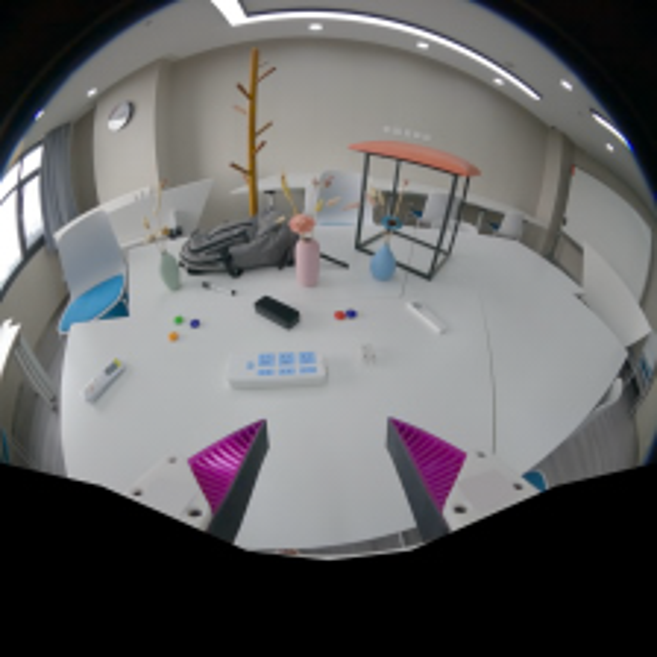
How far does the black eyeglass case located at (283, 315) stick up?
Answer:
3.0 cm.
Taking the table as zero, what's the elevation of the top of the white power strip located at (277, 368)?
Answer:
2.9 cm.
